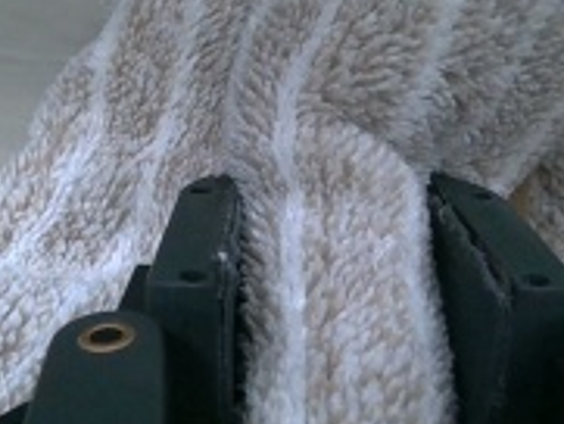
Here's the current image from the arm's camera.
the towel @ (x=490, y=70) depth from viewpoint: 3.7 in.
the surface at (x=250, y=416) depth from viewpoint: 3.1 in.
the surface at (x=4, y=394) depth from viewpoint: 3.3 in.
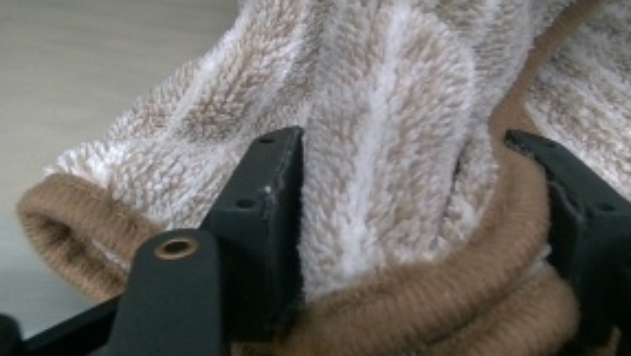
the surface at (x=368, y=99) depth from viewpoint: 3.4 in.
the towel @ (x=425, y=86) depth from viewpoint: 3.3 in.
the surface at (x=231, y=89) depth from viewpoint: 4.2 in.
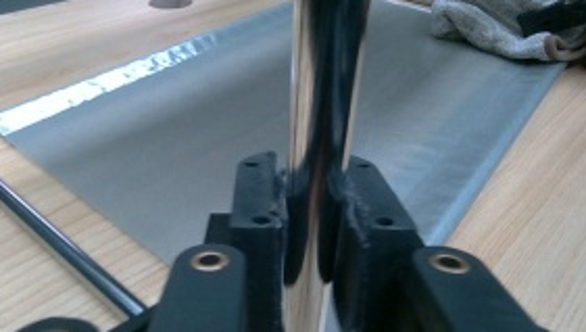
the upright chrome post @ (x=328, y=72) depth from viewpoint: 2.9 in.
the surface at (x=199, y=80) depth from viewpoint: 13.8 in.
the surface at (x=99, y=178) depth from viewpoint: 9.8 in.
